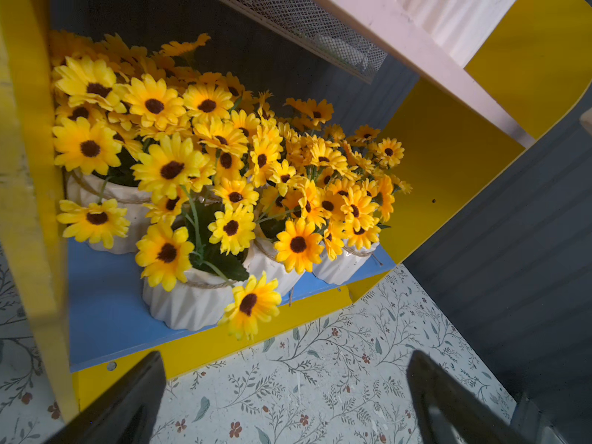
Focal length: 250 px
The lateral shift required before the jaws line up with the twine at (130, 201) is 135 millimeters left.
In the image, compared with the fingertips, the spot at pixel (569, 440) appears lower.
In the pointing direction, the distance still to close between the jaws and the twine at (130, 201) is 139 millimeters.
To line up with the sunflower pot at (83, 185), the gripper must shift left.
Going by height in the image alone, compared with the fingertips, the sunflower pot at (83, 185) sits higher.
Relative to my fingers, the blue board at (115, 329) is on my left.
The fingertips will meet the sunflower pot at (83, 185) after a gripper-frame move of 165 millimeters left, 20 millimeters up and 133 millimeters forward.
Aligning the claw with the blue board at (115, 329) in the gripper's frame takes 143 millimeters left and 82 millimeters down.
